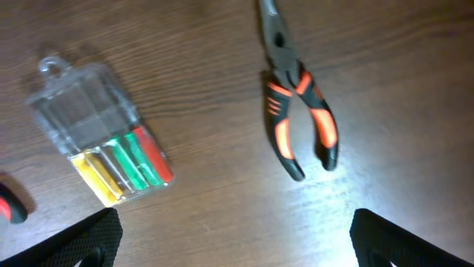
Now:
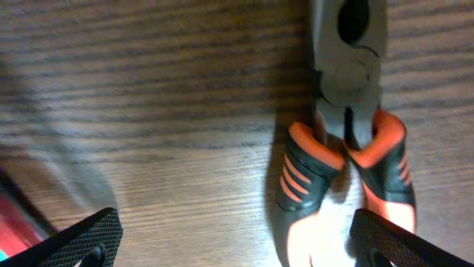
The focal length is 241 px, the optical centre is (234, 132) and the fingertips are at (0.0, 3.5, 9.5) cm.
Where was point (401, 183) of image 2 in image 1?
[318, 99]
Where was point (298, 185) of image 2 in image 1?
[275, 106]
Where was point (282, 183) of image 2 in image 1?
[270, 110]
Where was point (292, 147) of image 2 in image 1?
[269, 90]
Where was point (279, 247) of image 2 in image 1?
[275, 146]
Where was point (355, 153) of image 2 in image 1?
[295, 89]
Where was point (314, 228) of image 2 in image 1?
[288, 129]
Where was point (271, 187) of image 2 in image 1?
[267, 118]
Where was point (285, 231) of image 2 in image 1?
[275, 132]
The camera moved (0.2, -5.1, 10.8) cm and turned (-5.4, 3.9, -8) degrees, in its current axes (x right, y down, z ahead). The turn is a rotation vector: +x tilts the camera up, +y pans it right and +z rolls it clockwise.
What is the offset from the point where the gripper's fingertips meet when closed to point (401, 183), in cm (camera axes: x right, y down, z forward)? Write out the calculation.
In image 1: (318, 99)
Lens distortion: small
Corrected for the turn = (318, 99) rotated by (5.4, -3.9, 8) degrees = (306, 87)
Parallax in y = 87 - 183 = -96 px
Pixels from centre = 87 - 132 = -45 px
Depth = (focal length * move down - pixels from centre * move ahead) / parallax = (241 * (-5.1) - (-45) * 10.8) / (-96) = (-1229.1 - (-486)) / (-96) = -743.1 / (-96) = 7.7 cm
Right of the camera = (x - centre x) * depth / focal length = (401 - 234) * 7.7 / 241 = 5.3 cm
Down from the camera = (y - centre y) * depth / focal length = (183 - 132) * 7.7 / 241 = 1.6 cm
Offset = (right, down, depth) - fingertips = (5.3, 1.6, 7.7) - (0.0, 3.5, 9.5) = (5.3, -1.9, -1.8) cm
Between the fingers? no
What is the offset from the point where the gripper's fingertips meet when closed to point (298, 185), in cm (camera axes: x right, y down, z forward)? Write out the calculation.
In image 1: (275, 106)
Lens distortion: small
Corrected for the turn = (275, 106) rotated by (5.4, -3.9, 8) degrees = (264, 88)
Parallax in y = 88 - 185 = -97 px
Pixels from centre = 88 - 132 = -44 px
Depth = (focal length * move down - pixels from centre * move ahead) / parallax = (241 * (-5.1) - (-44) * 10.8) / (-97) = (-1229.1 - (-475.2)) / (-97) = -753.9 / (-97) = 7.8 cm
Right of the camera = (x - centre x) * depth / focal length = (298 - 234) * 7.8 / 241 = 2.1 cm
Down from the camera = (y - centre y) * depth / focal length = (185 - 132) * 7.8 / 241 = 1.7 cm
Offset = (right, down, depth) - fingertips = (2.1, 1.7, 7.8) - (0.0, 3.5, 9.5) = (2.1, -1.8, -1.7) cm
Between the fingers? no
